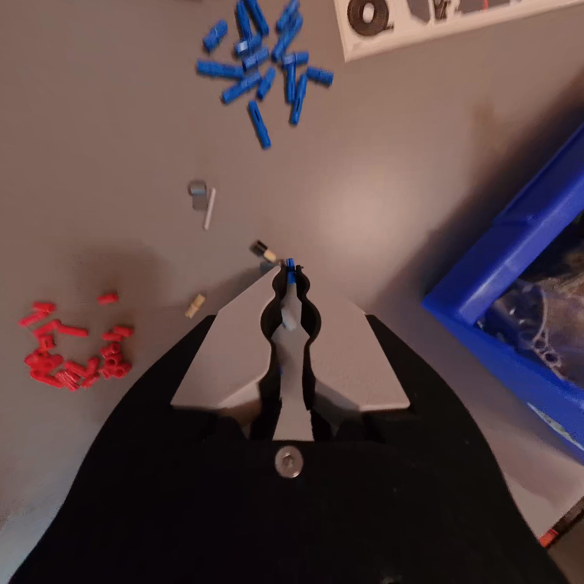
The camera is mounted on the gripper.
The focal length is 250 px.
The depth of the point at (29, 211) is 13.9 cm.
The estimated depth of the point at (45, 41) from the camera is 12.4 cm.
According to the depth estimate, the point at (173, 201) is 14.7 cm from the camera.
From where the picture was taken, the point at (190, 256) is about 15.5 cm away.
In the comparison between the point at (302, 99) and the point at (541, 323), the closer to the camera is the point at (541, 323).
